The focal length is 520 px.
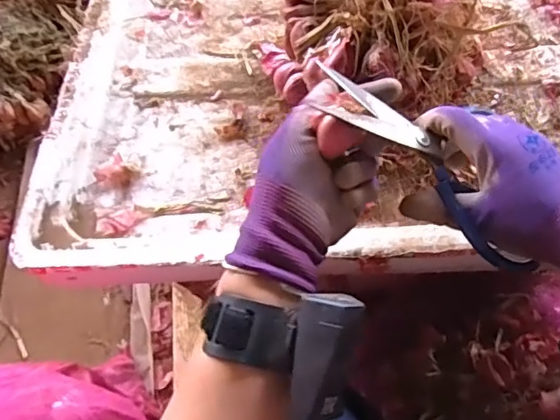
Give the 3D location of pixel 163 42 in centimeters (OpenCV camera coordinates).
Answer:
(-11.7, -17.7, 56.6)

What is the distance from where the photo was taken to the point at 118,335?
880 mm

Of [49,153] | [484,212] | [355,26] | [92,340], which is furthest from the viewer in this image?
[92,340]

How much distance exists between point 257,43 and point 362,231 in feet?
0.808

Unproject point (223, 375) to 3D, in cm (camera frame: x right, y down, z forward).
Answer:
(-2.8, 9.3, 31.2)

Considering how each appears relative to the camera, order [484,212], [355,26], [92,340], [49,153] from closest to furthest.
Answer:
[484,212] → [355,26] → [49,153] → [92,340]

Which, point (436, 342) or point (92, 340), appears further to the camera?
point (92, 340)

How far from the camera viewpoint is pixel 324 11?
45.4 centimetres

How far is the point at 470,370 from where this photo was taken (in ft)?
1.638

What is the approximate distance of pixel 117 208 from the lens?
477 millimetres

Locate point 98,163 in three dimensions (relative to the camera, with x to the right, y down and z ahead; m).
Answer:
(-0.156, -0.043, 0.502)

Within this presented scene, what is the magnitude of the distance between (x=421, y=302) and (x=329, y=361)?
266mm

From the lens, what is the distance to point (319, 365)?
0.295 m

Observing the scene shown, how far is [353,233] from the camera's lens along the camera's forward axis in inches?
16.75

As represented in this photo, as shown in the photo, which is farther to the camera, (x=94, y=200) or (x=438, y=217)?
(x=94, y=200)

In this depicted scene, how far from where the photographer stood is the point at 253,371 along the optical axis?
312 millimetres

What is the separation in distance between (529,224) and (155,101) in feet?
1.226

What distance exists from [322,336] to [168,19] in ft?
1.369

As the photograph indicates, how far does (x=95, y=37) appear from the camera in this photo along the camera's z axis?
0.550 m

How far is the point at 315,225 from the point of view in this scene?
32.9cm

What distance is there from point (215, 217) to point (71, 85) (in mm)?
191

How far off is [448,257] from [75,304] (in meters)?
0.667

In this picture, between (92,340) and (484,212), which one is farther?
(92,340)
